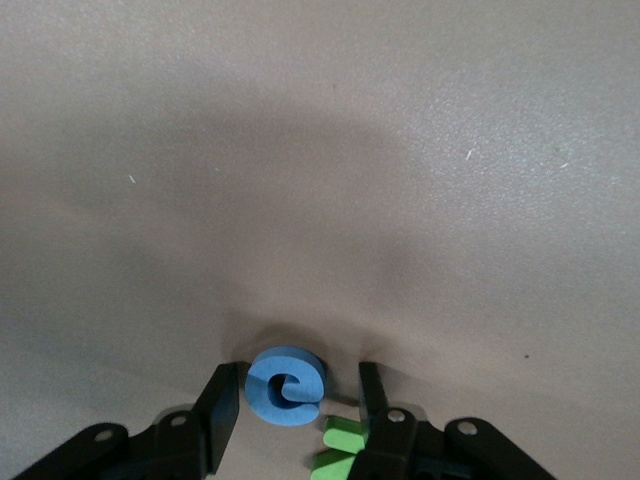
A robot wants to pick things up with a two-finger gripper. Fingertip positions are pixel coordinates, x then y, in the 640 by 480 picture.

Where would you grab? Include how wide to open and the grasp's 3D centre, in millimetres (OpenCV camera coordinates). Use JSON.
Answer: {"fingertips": [[221, 366], [350, 398]], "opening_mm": 53, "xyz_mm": [-15, 57, 155]}

